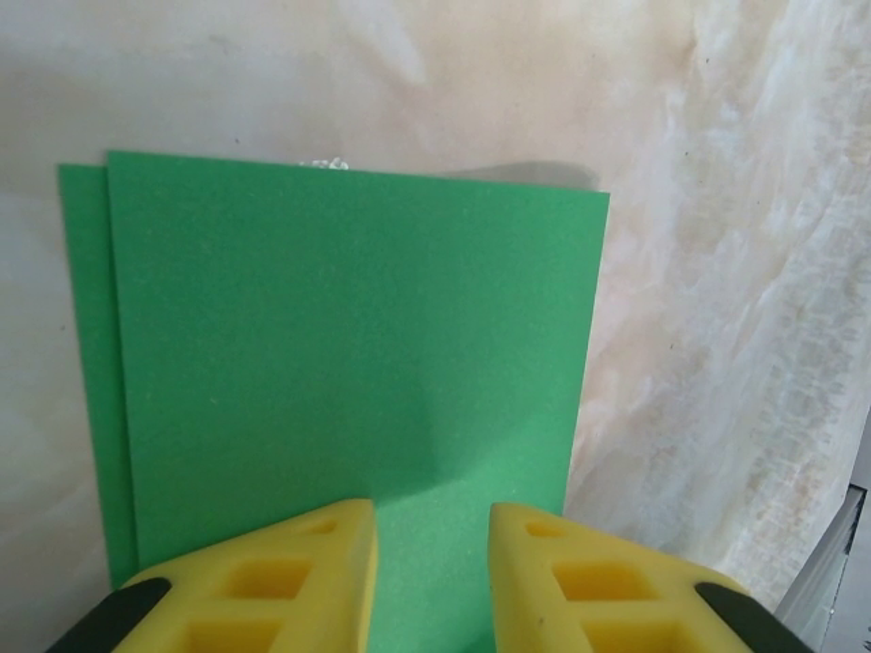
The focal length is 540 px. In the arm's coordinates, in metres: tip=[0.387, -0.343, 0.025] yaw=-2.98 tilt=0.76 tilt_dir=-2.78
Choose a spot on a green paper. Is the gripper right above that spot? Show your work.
Green paper: pixel (83, 182)
Where the gripper would land: (406, 509)
Gap right in the picture ≈ -0.041 m
Gap up in the picture ≈ 0.059 m
Picture right, in the arm's axes = (cos(yaw), sin(yaw)) = (cos(-2.98), sin(-2.98)) = (-0.987, -0.161)
Picture up, in the arm's axes = (-sin(yaw), cos(yaw)) = (0.161, -0.987)
Move = gap right × picture right + gap up × picture up = -0.041 × (-0.987, -0.161) + 0.059 × (0.161, -0.987) = (0.050, -0.052) m
New position = tip + move = (0.387, -0.343) + (0.050, -0.052) = (0.437, -0.395) m
Length of the move = √(0.050² + (-0.052)²) = 0.072 m
Lined up (within 0.02 m)? 0.072 ≥ 0.02, so no
